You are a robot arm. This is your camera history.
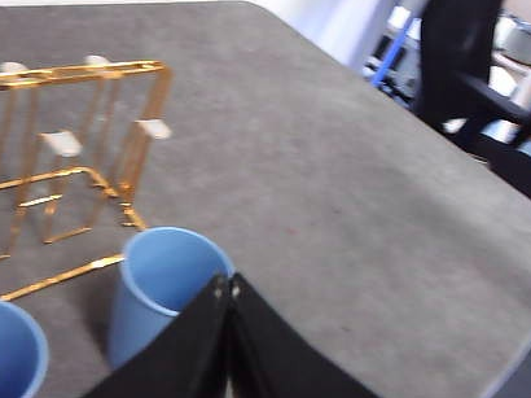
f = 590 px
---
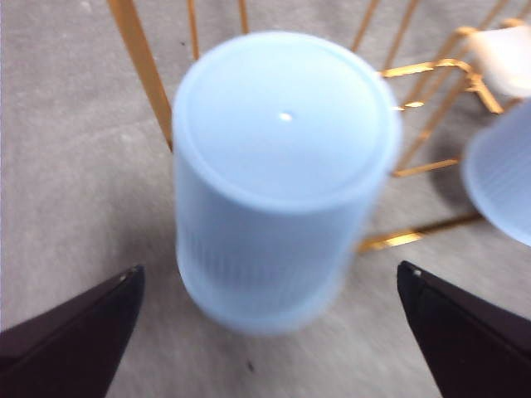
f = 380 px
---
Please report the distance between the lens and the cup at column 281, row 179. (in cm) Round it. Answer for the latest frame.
9 centimetres
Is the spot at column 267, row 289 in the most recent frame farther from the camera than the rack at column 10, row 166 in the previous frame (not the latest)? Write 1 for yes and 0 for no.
0
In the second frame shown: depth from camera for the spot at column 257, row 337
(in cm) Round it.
22 centimetres
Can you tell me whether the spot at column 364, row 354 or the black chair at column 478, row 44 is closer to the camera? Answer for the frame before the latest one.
the spot at column 364, row 354
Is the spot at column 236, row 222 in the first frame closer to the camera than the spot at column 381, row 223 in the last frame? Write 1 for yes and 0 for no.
0
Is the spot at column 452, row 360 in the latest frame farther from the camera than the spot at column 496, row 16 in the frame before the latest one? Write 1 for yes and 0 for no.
0
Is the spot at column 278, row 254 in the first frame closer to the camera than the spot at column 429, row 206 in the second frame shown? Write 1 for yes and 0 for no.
0
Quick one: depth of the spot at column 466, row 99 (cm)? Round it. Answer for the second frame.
29 centimetres
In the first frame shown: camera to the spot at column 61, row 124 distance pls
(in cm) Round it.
66 centimetres
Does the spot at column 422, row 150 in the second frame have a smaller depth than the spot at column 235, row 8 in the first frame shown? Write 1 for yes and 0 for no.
1
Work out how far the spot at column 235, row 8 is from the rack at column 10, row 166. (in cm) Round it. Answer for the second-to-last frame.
67 centimetres
